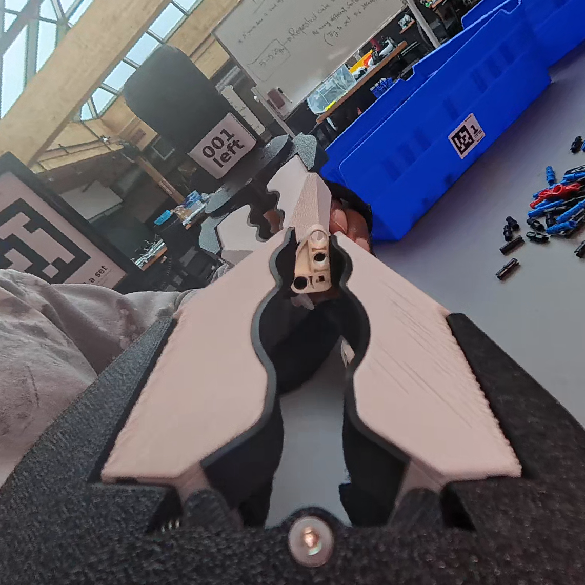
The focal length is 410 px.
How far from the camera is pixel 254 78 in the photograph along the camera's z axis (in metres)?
2.341

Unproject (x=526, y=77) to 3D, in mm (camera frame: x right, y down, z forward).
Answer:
(257, -237, 429)

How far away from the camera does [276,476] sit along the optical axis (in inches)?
11.15

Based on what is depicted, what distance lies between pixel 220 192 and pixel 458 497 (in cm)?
25.1

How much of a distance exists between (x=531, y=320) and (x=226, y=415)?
20.1 cm

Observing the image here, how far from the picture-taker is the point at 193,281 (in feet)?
12.406

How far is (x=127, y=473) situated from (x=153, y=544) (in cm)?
1.5

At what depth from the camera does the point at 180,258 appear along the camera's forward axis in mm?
3747

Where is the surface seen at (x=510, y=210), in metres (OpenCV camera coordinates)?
(0.172, -0.065, 0.312)

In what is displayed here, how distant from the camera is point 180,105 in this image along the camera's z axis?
0.249m

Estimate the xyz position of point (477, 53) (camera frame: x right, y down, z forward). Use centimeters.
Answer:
(18.9, -24.5, 40.2)

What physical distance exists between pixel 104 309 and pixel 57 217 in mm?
434

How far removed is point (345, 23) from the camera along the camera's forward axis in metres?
2.180

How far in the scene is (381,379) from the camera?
7.9 centimetres

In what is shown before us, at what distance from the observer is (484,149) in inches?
17.01

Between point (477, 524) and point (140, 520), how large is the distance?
4.7cm

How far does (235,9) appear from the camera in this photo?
220.7cm
